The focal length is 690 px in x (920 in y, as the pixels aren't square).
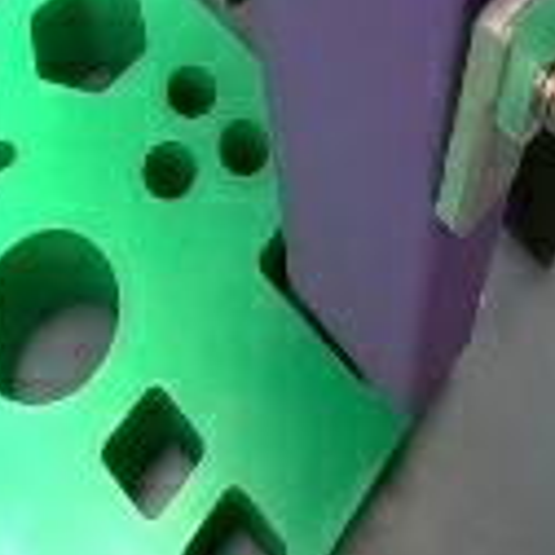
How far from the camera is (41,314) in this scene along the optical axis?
30.6 centimetres

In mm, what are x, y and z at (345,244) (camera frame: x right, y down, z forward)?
(20, -7, 198)

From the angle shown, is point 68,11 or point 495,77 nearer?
point 495,77

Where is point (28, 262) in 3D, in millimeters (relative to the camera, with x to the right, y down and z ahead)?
(-98, -5, 277)

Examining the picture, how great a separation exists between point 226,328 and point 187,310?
0.62 inches

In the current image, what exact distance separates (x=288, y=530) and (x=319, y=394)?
3.8 centimetres

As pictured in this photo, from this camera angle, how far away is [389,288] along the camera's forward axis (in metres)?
0.190

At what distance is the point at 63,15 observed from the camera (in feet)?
1.050

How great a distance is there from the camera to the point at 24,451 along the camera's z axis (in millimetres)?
241

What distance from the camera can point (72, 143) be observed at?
0.283m

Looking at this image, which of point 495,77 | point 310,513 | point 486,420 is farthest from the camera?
point 486,420

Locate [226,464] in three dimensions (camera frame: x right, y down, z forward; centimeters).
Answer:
(-1.7, 4.8, 24.2)

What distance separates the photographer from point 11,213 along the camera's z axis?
271 millimetres

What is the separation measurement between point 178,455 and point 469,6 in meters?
0.208

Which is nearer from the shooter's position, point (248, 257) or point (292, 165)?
point (292, 165)

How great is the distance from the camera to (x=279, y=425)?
9.74 inches

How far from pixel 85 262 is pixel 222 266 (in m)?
0.059

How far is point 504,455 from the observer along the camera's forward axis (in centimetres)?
29.7

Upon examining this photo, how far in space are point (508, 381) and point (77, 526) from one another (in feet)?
0.615

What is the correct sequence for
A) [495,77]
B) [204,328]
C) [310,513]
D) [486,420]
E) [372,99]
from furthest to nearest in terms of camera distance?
[486,420], [204,328], [310,513], [372,99], [495,77]

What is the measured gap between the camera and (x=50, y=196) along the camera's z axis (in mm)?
274

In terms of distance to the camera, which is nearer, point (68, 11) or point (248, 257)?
point (248, 257)

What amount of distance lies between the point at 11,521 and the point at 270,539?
87 mm
